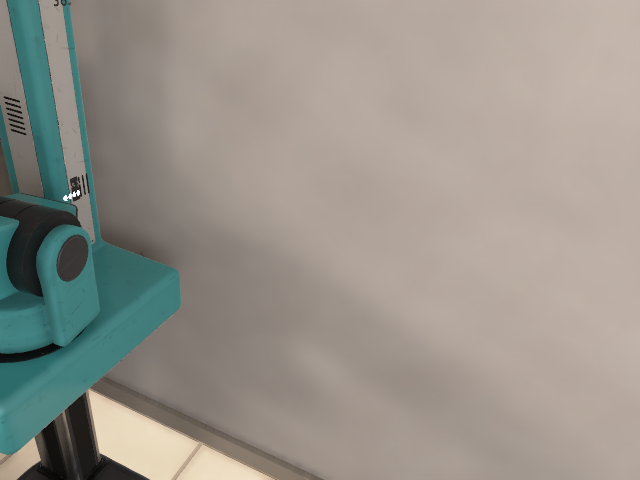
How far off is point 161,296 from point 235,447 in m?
0.514

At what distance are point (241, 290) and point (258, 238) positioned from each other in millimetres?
128

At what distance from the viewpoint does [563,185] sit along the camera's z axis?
0.623 metres

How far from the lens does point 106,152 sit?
0.910 m

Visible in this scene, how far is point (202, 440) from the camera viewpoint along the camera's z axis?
1184 mm

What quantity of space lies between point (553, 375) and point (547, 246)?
0.717 ft

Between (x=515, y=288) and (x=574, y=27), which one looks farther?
(x=515, y=288)

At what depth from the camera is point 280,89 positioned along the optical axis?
28.24 inches

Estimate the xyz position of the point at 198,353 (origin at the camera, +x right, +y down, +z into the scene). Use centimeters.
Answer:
(-26.3, 24.5, 106.6)

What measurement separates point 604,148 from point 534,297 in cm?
22.7

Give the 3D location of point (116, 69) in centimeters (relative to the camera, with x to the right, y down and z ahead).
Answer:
(-33.7, -28.3, 81.8)

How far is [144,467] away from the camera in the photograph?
1.582 m

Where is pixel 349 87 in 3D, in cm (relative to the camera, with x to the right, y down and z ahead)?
(4.0, -20.9, 67.6)

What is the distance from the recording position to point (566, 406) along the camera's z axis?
30.03 inches

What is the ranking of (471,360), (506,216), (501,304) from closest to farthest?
(506,216), (501,304), (471,360)

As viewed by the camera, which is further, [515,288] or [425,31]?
[515,288]

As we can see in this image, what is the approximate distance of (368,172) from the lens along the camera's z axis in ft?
2.364

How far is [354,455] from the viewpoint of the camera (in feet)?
3.319

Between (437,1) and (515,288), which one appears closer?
(437,1)

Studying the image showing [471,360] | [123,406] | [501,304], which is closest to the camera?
[501,304]

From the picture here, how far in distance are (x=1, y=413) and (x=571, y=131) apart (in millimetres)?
751

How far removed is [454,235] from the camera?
0.711 m

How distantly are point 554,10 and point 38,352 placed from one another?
75.3cm
